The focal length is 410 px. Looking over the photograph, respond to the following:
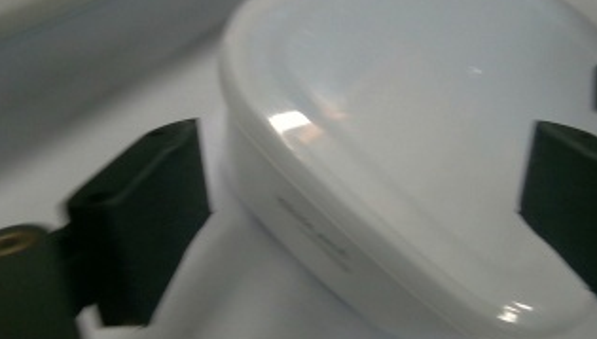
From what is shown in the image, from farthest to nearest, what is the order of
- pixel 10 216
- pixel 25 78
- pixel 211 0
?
pixel 211 0 → pixel 25 78 → pixel 10 216

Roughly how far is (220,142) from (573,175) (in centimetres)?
11.9

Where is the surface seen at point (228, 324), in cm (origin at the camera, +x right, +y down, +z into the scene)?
(-2.2, 4.9, 13.4)

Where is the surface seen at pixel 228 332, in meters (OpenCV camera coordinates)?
(-0.022, 0.051, 0.133)

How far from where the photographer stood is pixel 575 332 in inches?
6.17

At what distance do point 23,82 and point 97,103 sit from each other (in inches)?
1.00

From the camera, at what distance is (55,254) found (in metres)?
0.069

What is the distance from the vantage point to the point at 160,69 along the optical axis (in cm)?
16.9

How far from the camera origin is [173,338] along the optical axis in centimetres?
13.0

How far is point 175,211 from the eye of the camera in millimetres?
88

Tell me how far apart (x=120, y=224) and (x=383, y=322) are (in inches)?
3.91

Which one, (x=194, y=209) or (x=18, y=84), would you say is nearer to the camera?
(x=194, y=209)

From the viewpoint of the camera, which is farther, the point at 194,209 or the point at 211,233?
the point at 211,233

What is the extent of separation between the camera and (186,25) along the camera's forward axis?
182 millimetres

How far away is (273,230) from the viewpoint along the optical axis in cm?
14.7

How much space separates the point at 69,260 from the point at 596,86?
134mm

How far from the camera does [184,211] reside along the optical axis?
9.2cm

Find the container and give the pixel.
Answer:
[391, 144]
